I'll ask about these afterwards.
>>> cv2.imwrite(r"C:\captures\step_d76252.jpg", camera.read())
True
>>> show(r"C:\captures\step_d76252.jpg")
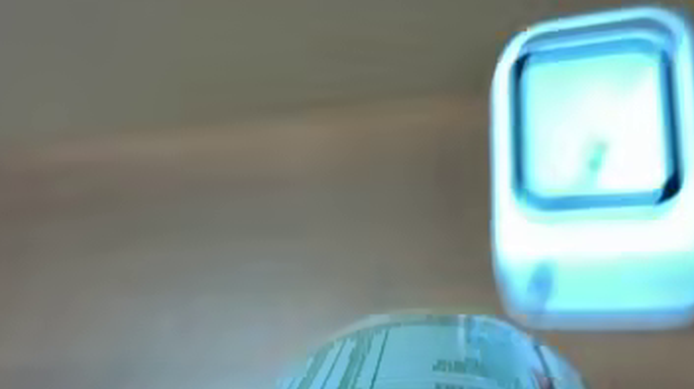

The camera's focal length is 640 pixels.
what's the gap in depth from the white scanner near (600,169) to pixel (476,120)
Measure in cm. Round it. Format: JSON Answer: {"answer_cm": 14}
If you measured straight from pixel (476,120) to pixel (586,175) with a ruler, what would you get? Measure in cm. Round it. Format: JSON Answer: {"answer_cm": 14}
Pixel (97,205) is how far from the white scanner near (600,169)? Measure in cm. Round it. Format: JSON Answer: {"answer_cm": 39}
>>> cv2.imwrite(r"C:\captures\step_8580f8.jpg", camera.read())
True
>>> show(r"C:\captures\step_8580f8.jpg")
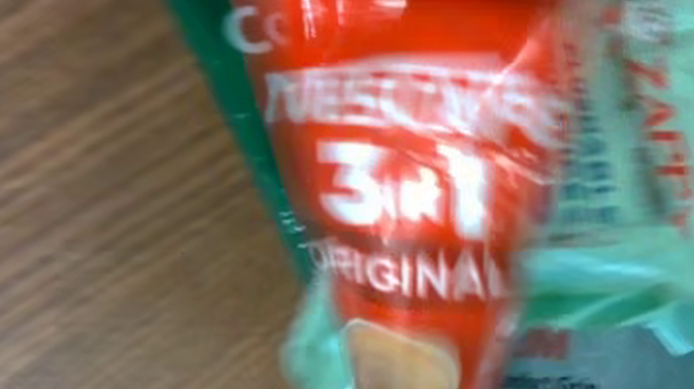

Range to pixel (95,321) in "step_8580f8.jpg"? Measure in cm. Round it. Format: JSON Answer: {"answer_cm": 14}
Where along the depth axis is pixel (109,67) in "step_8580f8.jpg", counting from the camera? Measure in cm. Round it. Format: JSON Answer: {"answer_cm": 14}
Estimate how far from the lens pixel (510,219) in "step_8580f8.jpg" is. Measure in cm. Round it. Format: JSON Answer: {"answer_cm": 8}
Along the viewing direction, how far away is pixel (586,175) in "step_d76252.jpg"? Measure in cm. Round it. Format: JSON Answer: {"answer_cm": 27}
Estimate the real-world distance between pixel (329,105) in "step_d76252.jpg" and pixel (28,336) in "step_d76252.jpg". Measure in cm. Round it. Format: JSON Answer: {"answer_cm": 26}
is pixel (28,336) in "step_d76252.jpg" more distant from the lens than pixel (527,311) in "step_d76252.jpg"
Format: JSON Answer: {"answer": true}
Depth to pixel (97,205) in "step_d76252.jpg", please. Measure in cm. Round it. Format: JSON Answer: {"answer_cm": 51}
